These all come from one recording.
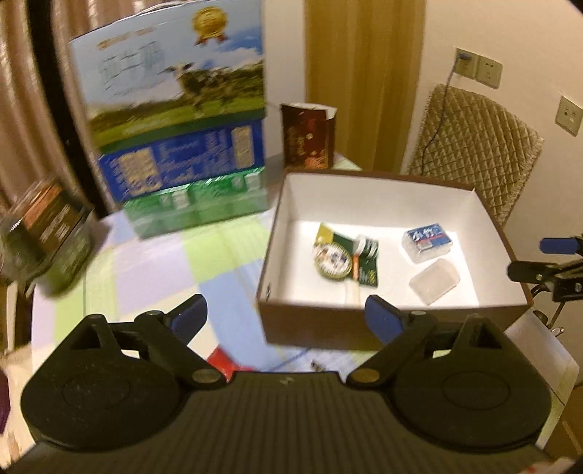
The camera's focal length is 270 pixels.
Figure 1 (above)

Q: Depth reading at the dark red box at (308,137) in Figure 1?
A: 21.0 inches.
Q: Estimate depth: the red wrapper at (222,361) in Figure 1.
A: 11.8 inches.
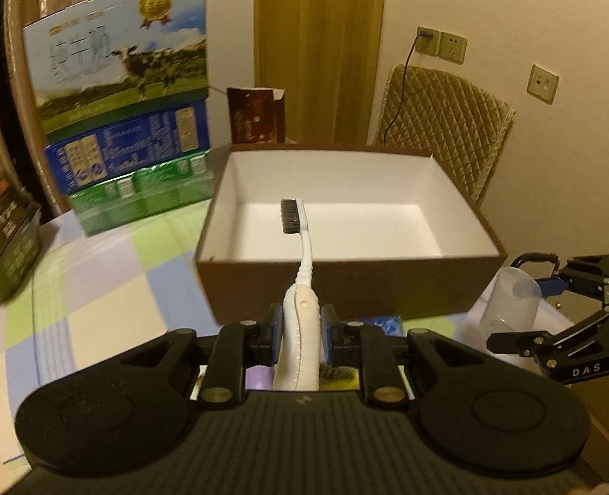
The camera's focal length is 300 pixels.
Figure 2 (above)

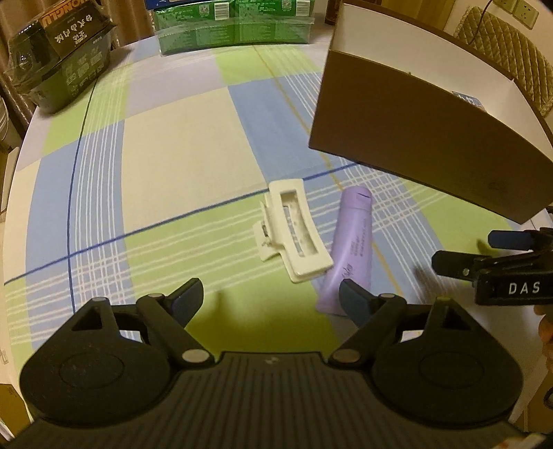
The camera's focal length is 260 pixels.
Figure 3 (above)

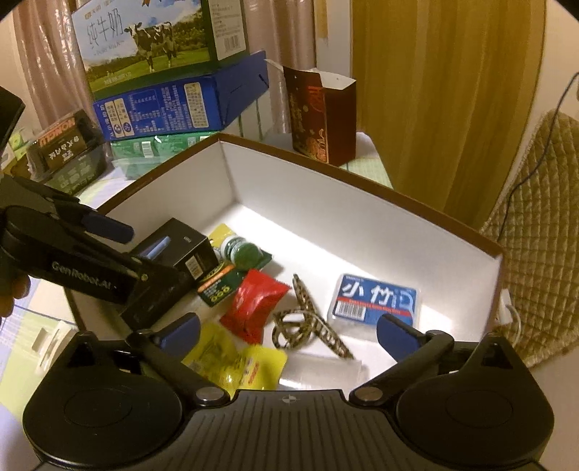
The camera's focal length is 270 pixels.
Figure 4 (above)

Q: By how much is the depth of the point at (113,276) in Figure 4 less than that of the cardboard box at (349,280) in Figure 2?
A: 6.5 inches.
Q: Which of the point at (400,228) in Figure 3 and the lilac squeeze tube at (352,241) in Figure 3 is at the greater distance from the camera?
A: The point at (400,228) in Figure 3.
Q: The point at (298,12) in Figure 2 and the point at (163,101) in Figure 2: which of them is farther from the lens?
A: The point at (298,12) in Figure 2.
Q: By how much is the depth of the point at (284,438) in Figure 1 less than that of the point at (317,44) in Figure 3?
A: 13.6 inches.
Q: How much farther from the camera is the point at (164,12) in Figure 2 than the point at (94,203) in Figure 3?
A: 1.6 inches.
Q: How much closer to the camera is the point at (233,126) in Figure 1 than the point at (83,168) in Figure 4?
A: 2.8 inches.
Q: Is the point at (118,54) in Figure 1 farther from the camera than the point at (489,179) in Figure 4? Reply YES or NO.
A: NO.
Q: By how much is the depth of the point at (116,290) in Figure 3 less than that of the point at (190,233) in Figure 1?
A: 11.7 inches.
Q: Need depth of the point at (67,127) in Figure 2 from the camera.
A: 11.9 inches.
